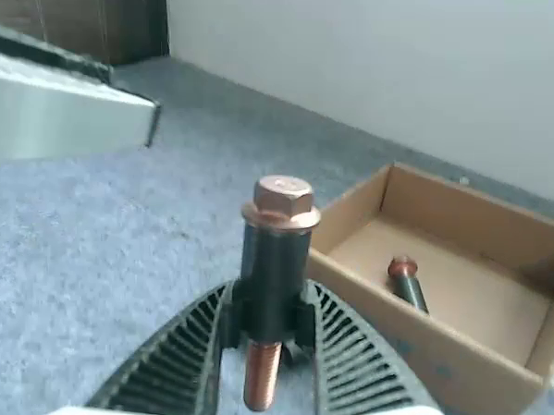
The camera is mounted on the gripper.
Estimate how far from the lens point (509, 165) is. (Unit: millimeters) No need to be exact. Number only.

429

Checking: how far is point (369, 140) from point (265, 315), in millimeters? No need to be exact. Number only.

430

If you stretched a string from point (227, 372) straight to point (79, 278), how long would it be, in millimeters? No need to be exact. Number only.

127

How do point (369, 140) and point (92, 107) compare, which is closer to the camera?

point (92, 107)

depth check: point (227, 372) vs point (380, 105), which is farther

point (380, 105)

